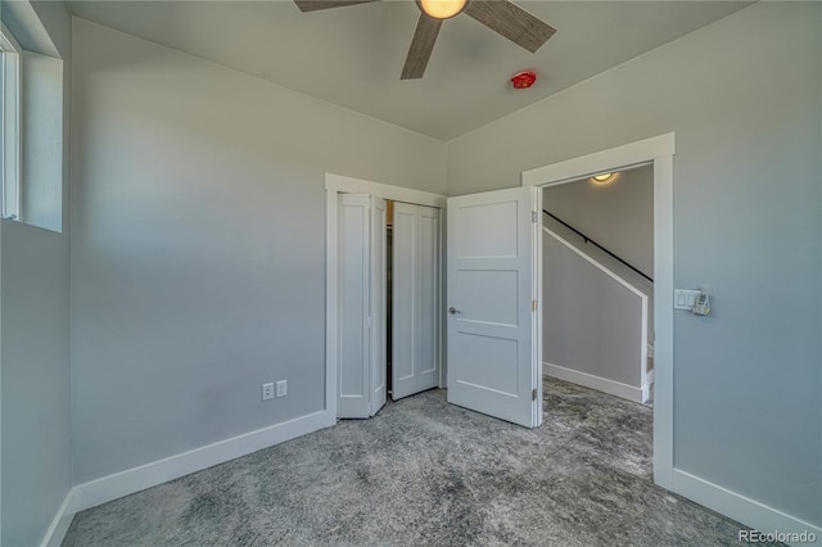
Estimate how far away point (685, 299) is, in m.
1.824
